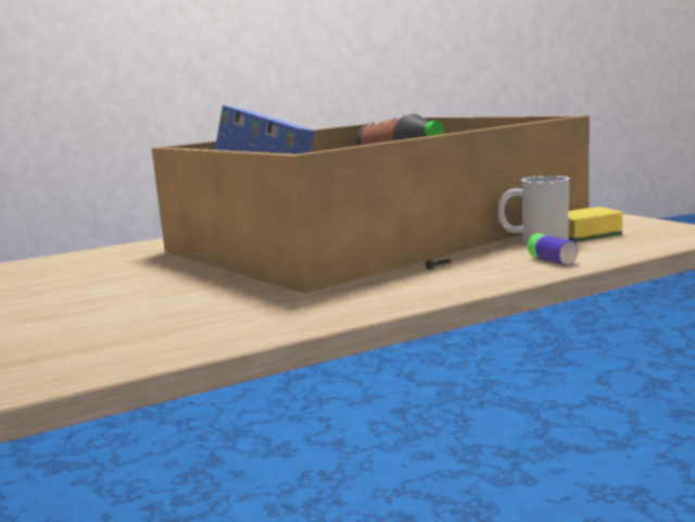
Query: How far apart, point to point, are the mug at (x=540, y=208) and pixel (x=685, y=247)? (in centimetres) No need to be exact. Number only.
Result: 20
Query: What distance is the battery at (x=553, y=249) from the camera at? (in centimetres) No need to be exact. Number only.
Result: 97
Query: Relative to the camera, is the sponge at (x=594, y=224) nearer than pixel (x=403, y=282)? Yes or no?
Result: No.
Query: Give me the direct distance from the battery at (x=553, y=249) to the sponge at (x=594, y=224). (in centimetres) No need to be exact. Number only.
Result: 17
